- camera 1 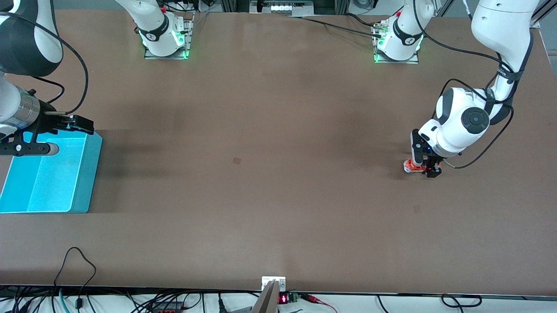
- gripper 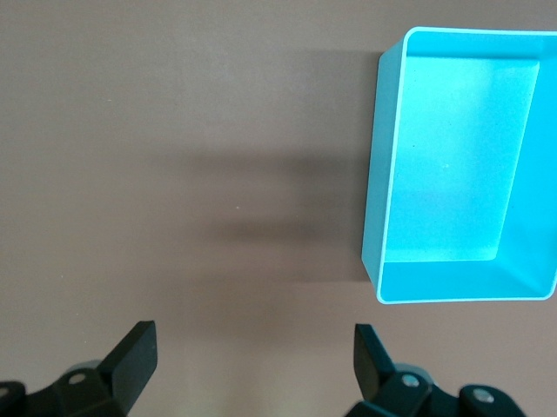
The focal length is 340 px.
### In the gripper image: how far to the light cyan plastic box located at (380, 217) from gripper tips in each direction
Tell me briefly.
Shift 139 mm right, 20 mm up and 262 mm forward.

